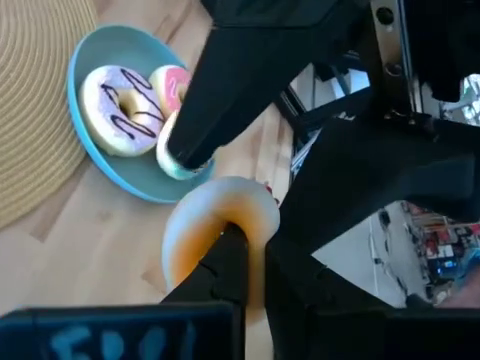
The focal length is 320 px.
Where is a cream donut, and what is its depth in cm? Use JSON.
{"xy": [122, 115], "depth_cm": 27.8}
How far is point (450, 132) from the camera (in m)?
0.13
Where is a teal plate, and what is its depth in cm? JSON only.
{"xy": [118, 45], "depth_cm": 32.5}
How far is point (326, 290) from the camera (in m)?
0.06
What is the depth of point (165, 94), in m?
0.33
